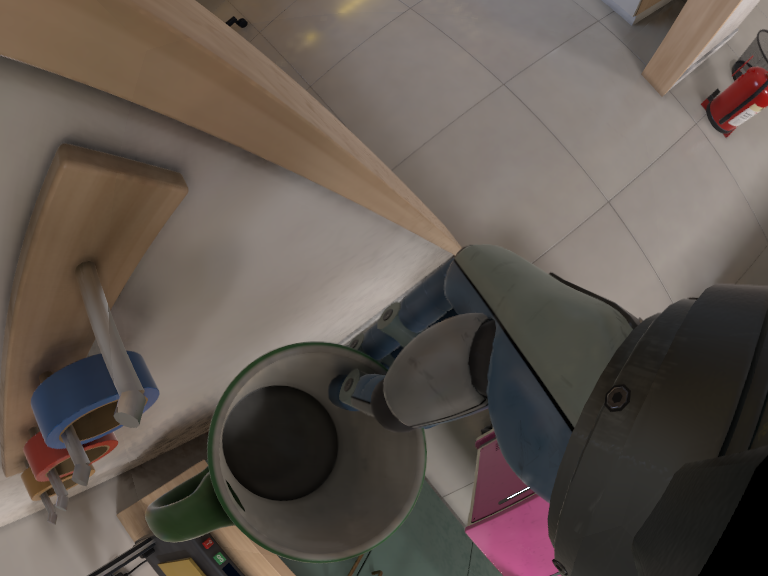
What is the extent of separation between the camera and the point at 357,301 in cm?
79.4

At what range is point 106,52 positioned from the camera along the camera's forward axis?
0.210 ft

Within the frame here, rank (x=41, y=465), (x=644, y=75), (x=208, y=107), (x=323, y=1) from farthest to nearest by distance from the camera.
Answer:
(x=323, y=1) > (x=644, y=75) > (x=41, y=465) > (x=208, y=107)

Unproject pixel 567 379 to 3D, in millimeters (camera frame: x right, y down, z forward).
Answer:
(31, 15, 53)

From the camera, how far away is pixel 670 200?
3.244 feet

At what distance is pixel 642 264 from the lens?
1041 mm

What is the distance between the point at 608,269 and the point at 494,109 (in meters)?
0.73

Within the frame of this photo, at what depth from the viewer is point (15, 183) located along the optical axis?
0.256ft

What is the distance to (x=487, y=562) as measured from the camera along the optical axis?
3.650 ft

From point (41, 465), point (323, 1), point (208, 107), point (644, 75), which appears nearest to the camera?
point (208, 107)

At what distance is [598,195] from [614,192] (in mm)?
69

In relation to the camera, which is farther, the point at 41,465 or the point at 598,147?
the point at 598,147

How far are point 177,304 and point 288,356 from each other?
20.2cm

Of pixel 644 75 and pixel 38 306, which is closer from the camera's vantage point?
pixel 38 306

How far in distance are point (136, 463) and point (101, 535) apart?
0.923ft

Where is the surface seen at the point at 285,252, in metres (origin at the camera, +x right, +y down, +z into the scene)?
(-0.093, -0.033, 0.320)

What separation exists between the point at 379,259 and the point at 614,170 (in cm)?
105.8

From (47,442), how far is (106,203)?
17.8cm

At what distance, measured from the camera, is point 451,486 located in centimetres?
128.1

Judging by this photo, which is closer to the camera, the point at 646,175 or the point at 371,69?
the point at 646,175

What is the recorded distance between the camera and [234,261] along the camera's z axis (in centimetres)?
26.9

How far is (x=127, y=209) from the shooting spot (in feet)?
0.41

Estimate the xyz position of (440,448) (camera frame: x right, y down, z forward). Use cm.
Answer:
(22.6, 64.1, 129.1)
